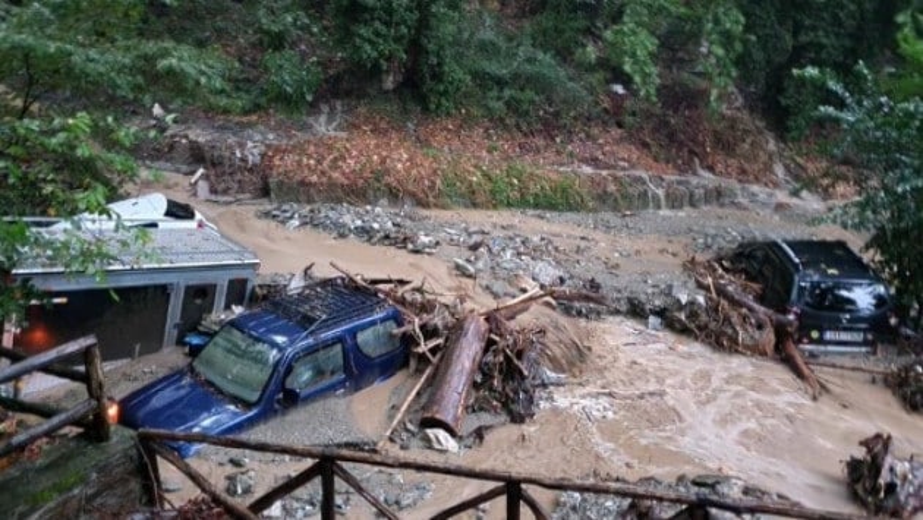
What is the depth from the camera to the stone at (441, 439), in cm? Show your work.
Opposite edges: (425, 436), (458, 443)
Actual size across the view: about 36.4 cm
Size in the image = sqrt((458 - 425)^2 + (443 - 436)^2) = 34 px
Focal length: about 810 px
Depth = focal length * actual size / size in the image = 810 * 36.4 / 34 = 867.2 cm
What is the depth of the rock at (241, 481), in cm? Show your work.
Opposite edges: (225, 482), (255, 482)
Actual size across the view: about 28.5 cm
Size in the image = 255 - 225 = 30 px
Depth = focal length * actual size / size in the image = 810 * 28.5 / 30 = 769.5 cm
